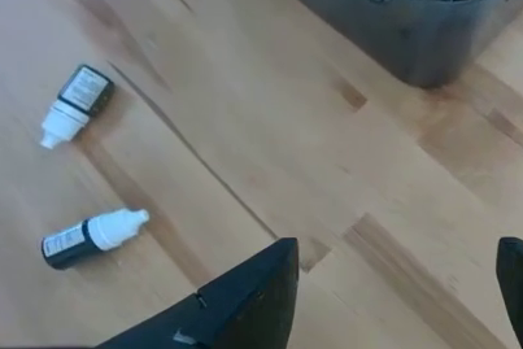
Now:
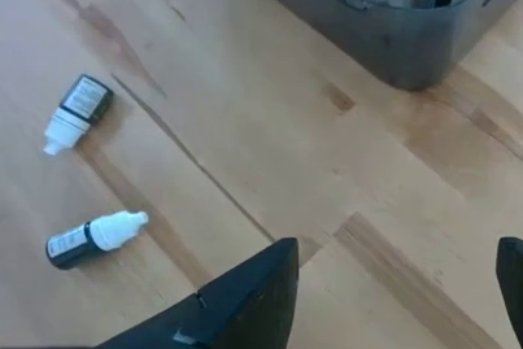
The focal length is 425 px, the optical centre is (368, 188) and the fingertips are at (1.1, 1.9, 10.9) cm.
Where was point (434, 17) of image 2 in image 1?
[456, 11]
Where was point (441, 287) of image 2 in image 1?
[455, 293]
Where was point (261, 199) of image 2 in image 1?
[267, 197]
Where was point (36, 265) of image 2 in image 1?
[32, 265]
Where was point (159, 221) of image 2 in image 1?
[160, 220]
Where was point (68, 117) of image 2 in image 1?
[66, 109]
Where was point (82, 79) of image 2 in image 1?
[81, 70]
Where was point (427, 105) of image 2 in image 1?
[442, 103]
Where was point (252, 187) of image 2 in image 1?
[257, 184]
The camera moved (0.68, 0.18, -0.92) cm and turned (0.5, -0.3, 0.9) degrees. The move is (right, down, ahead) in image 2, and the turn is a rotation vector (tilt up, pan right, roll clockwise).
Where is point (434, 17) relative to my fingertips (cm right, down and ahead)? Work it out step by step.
Match in image 1: (456, 11)
Lens distortion: small
Without the rotation = (456, 11) rotated by (-0.5, 0.3, -0.9) degrees = (455, 14)
Shift in x = 455 - 434 = 21 px
Pixels from centre = 455 - 368 = 87 px
Depth = (focal length * move right - pixels from centre * move ahead) / shift = (425 * 0.68 - 87 * (-0.92)) / 21 = (289 - (-80.04)) / 21 = 369.04 / 21 = 17.6 cm
Right of the camera = (x - centre x) * depth / focal length = (434 - 368) * 17.6 / 425 = 2.7 cm
Down from the camera = (y - centre y) * depth / focal length = (17 - 188) * 17.6 / 425 = -7.1 cm
From the fingertips = (right, down, depth) - fingertips = (2.7, -7.1, 17.6) - (1.1, 1.9, 10.9) = (1.6, -9.0, 6.7) cm
Between the fingers? no
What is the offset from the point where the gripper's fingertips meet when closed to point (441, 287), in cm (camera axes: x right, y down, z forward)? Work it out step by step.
Match in image 1: (455, 293)
Lens distortion: small
Without the rotation = (455, 293) rotated by (-0.5, 0.3, -0.9) degrees = (459, 296)
Shift in x = 459 - 441 = 18 px
Pixels from centre = 459 - 368 = 91 px
Depth = (focal length * move right - pixels from centre * move ahead) / shift = (425 * 0.68 - 91 * (-0.92)) / 18 = (289 - (-83.72)) / 18 = 372.72 / 18 = 20.7 cm
Right of the camera = (x - centre x) * depth / focal length = (441 - 368) * 20.7 / 425 = 3.6 cm
Down from the camera = (y - centre y) * depth / focal length = (287 - 188) * 20.7 / 425 = 4.8 cm
From the fingertips = (right, down, depth) - fingertips = (3.6, 4.8, 20.7) - (1.1, 1.9, 10.9) = (2.5, 2.9, 9.8) cm
Between the fingers? no
